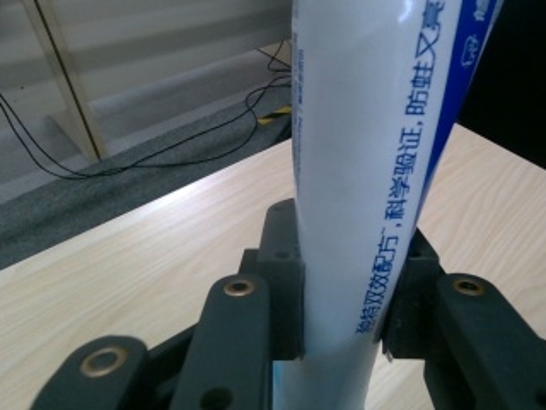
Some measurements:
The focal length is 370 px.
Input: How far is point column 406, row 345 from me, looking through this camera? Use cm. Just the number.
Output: 8.1
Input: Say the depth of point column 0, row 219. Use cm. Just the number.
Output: 122.8
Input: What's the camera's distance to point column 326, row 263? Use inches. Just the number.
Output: 2.9
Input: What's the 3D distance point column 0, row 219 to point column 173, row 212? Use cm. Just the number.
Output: 111.1
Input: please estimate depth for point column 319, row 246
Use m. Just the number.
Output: 0.072
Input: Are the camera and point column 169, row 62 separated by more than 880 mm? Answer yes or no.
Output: yes
